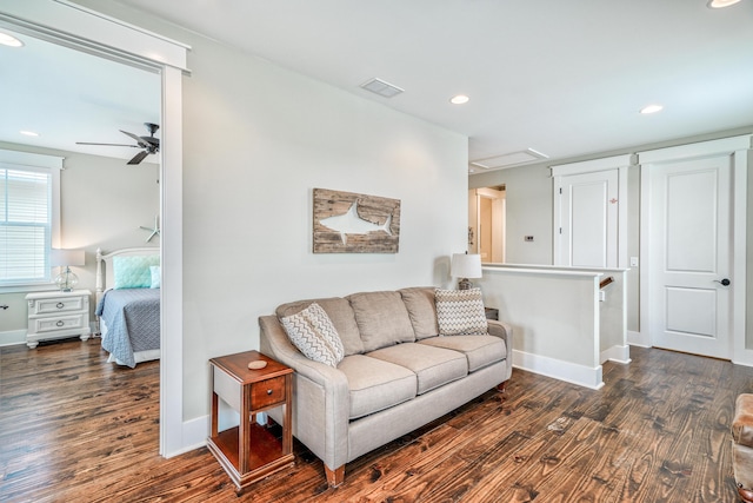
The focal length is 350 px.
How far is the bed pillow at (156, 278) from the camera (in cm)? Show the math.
Opposite edges: (155, 265), (156, 288)
Real size ≈ 33.6 cm
Size in the image = √((156 − 155)² + (288 − 265)²) = 23 px
Depth = focal length × real size / size in the image = 350 × 33.6 / 23 = 511.3 cm
